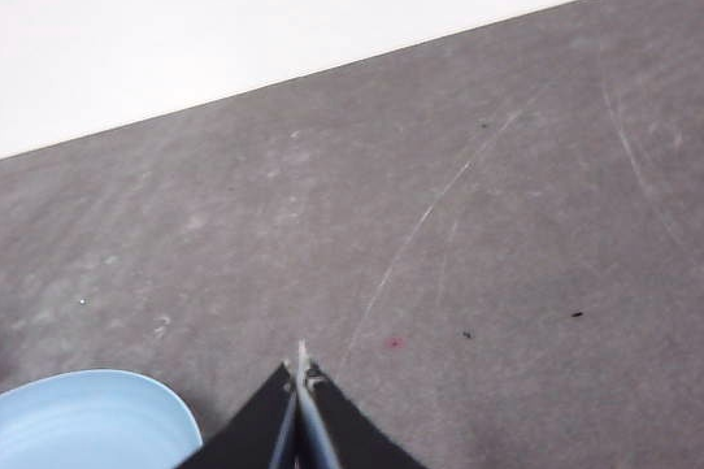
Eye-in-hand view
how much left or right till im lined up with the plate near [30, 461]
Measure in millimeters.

left by 141 millimeters

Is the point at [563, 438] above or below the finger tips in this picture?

below

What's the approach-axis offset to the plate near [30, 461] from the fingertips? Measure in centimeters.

13.6 centimeters

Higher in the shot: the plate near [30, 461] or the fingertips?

the fingertips

